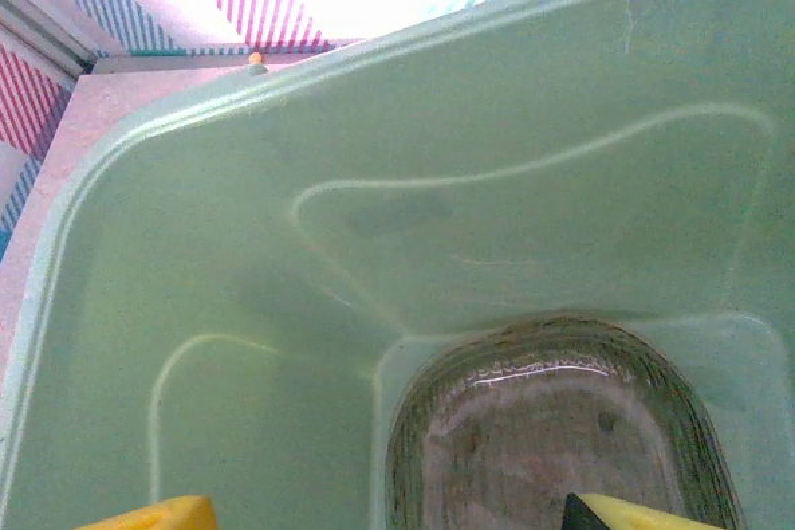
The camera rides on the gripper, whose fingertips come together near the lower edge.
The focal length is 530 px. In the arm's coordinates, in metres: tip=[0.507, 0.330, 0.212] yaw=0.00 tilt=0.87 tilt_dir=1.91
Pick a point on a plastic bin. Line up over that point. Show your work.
Plastic bin: at (270, 247)
Where the gripper would land: (532, 516)
Error right in the picture ≈ -0.067 m
Error up in the picture ≈ 0.096 m
Picture right, in the arm's axes = (cos(yaw), sin(yaw)) = (cos(0.00), sin(0.00)) = (1.000, 0.000)
Picture up, in the arm's axes = (-sin(yaw), cos(yaw)) = (0.000, 1.000)
Move = error right · picture right + error up · picture up = -0.067 · (1.000, 0.000) + 0.096 · (0.000, 1.000) = (-0.067, 0.096) m
Target = tip + move = (0.507, 0.330) + (-0.067, 0.096) = (0.440, 0.426) m
Distance to move = √((-0.067)² + 0.096²) = 0.117 m
Lined up before moving (within 0.02 m)? 0.117 ≥ 0.02, so no
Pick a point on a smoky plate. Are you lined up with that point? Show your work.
Smoky plate: at (540, 409)
Where the gripper would land: (532, 516)
Error right in the picture ≈ 0.010 m
Error up in the picture ≈ 0.051 m
Picture right, in the arm's axes = (cos(yaw), sin(yaw)) = (cos(0.00), sin(0.00)) = (1.000, 0.000)
Picture up, in the arm's axes = (-sin(yaw), cos(yaw)) = (0.000, 1.000)
Move = error right · picture right + error up · picture up = 0.010 · (1.000, 0.000) + 0.051 · (0.000, 1.000) = (0.010, 0.051) m
Target = tip + move = (0.507, 0.330) + (0.010, 0.051) = (0.517, 0.381) m
Distance to move = √(0.010² + 0.051²) = 0.052 m
Lined up (within 0.02 m)? 0.052 ≥ 0.02, so no
